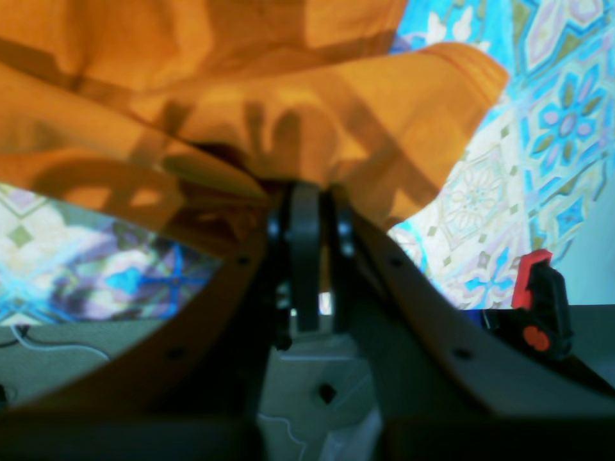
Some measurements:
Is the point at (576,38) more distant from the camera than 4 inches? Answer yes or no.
Yes
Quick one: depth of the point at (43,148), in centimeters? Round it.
12 centimeters
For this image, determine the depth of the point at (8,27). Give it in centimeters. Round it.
12 centimeters
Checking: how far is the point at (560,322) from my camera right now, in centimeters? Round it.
29 centimeters
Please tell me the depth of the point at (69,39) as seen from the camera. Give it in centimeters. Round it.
12 centimeters
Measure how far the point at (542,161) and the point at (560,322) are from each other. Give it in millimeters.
141 millimeters
